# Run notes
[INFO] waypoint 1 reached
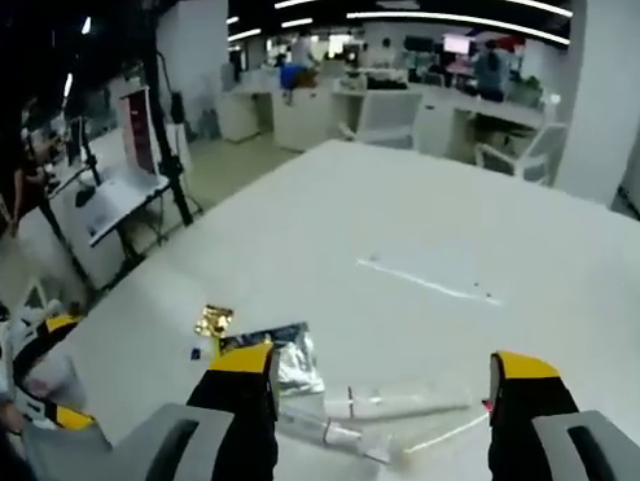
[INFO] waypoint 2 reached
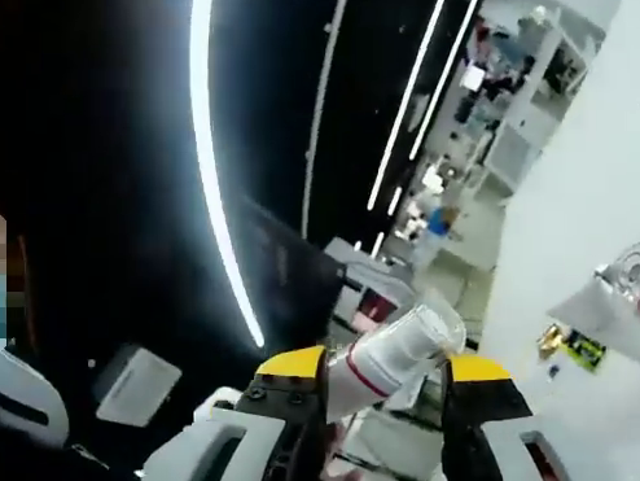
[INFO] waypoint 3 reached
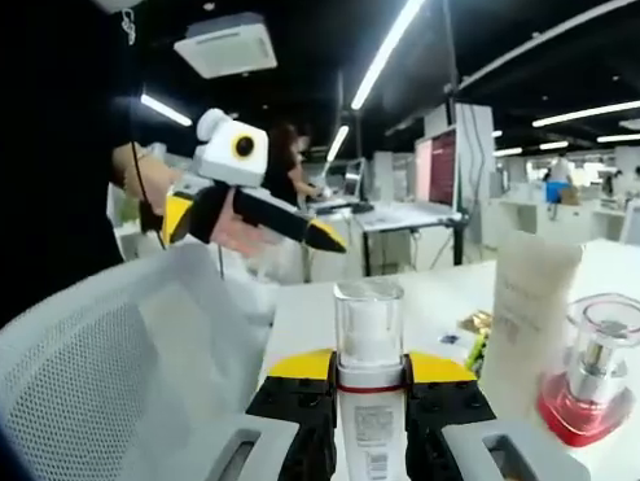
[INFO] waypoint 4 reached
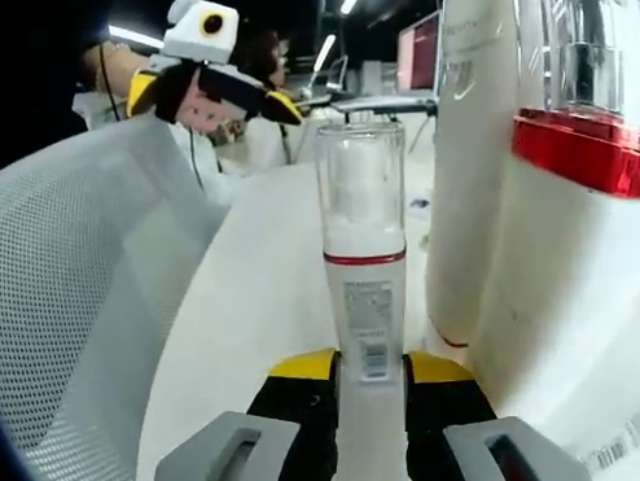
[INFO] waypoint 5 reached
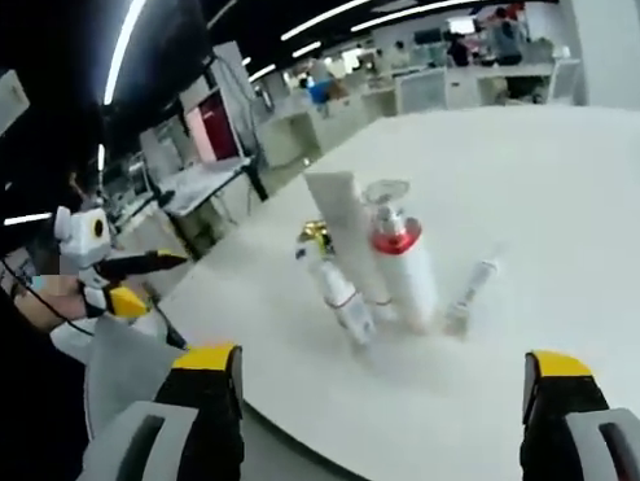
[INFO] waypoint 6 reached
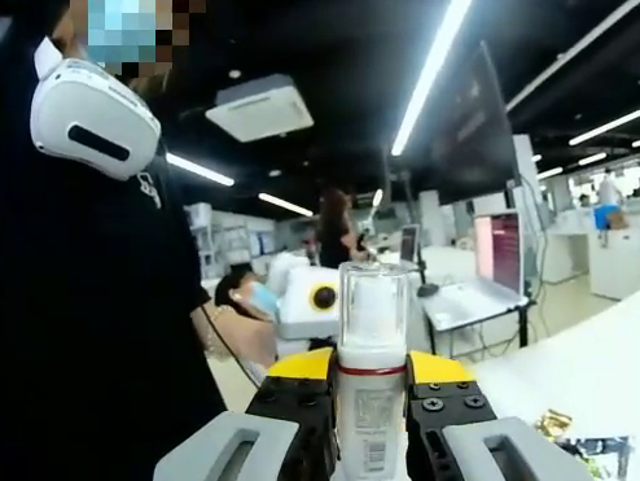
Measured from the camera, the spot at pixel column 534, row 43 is 5 feet away.
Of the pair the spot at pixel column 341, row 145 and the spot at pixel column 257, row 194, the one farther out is the spot at pixel column 257, row 194.
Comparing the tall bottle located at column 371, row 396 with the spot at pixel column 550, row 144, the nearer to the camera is the tall bottle located at column 371, row 396.
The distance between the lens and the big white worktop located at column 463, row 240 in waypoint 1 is 2 feet.
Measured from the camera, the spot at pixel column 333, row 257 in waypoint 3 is 7 feet away.
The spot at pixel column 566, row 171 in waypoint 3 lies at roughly 7 feet from the camera.
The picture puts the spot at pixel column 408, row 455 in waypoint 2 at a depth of 4 feet.
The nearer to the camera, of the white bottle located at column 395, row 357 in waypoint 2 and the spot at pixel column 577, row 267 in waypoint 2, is the white bottle located at column 395, row 357 in waypoint 2.
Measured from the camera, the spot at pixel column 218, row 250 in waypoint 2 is 9 feet away.
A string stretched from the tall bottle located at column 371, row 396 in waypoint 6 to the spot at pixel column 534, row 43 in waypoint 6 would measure 10 feet.
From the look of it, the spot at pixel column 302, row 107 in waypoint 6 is 9 feet from the camera.
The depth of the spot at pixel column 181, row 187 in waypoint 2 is 7 feet.
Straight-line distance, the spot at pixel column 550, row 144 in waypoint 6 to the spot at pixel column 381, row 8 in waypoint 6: 15 feet.
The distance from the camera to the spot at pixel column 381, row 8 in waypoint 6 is 5 feet.
